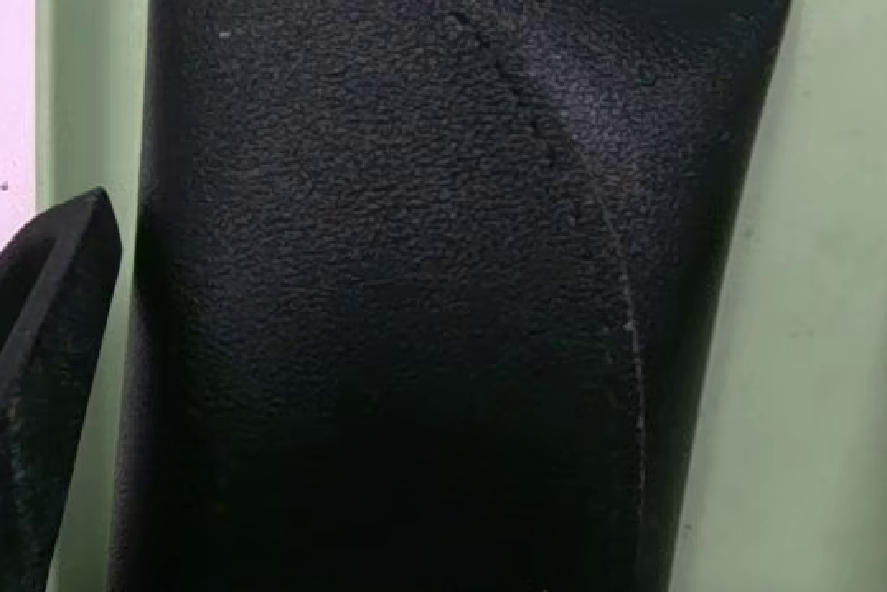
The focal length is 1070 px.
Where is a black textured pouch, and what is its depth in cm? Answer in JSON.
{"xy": [462, 55], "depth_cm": 10.8}
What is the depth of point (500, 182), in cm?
10.9
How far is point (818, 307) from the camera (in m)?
0.132
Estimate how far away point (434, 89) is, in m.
0.109
